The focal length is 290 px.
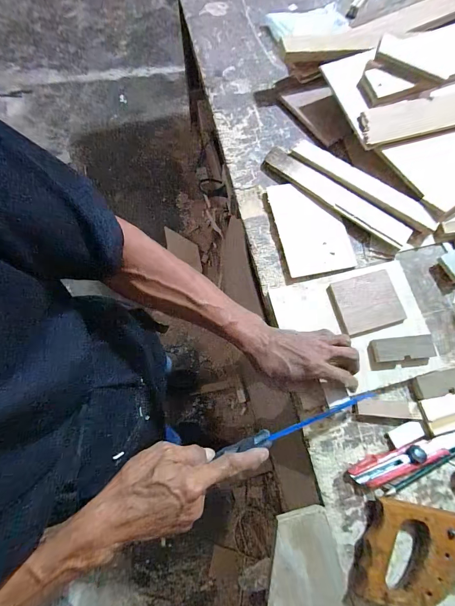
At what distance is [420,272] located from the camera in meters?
0.471

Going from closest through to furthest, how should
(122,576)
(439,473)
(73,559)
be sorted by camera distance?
(73,559) < (439,473) < (122,576)

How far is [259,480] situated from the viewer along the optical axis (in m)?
1.114

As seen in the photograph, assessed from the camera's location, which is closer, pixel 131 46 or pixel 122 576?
pixel 122 576

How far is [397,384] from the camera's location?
16.63 inches

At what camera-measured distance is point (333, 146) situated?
1.684 ft

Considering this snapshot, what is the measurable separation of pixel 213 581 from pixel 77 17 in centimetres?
311.9

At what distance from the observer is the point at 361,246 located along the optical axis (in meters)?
0.482

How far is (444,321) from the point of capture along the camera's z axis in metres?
0.451

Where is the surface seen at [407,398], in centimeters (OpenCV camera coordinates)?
(25.8, 13.6, 41.7)

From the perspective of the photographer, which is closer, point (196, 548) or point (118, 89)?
point (196, 548)

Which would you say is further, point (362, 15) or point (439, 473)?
point (362, 15)

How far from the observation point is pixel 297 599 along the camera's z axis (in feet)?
1.169

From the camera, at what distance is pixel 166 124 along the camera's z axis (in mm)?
1658

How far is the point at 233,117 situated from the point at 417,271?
1.397ft

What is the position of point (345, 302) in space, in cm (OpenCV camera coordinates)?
(17.3, -0.1, 42.8)

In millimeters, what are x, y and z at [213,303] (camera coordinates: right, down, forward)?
(-16, 0, 347)

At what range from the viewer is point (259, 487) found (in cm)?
110.4

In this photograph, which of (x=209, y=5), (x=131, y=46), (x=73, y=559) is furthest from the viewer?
(x=131, y=46)

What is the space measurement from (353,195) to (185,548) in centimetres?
130.1

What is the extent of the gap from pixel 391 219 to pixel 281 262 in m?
0.191

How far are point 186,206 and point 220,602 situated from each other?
161.2 cm

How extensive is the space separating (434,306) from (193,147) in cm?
152.0
